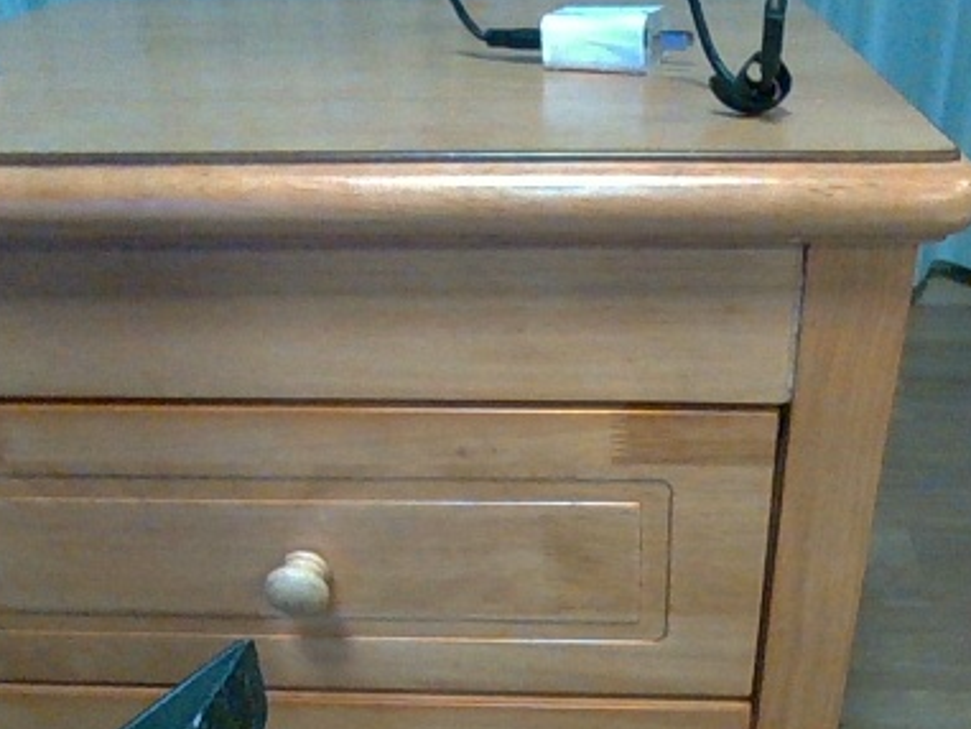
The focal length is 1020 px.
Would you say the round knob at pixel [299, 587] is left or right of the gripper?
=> left
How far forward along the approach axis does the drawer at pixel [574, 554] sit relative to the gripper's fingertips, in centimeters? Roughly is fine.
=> 26
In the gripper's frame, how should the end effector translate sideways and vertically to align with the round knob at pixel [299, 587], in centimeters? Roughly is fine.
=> left: 12, down: 18
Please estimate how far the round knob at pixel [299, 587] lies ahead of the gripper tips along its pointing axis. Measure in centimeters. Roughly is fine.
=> 25
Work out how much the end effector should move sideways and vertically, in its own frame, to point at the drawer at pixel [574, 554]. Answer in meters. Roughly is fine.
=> left: 0.01, down: 0.18
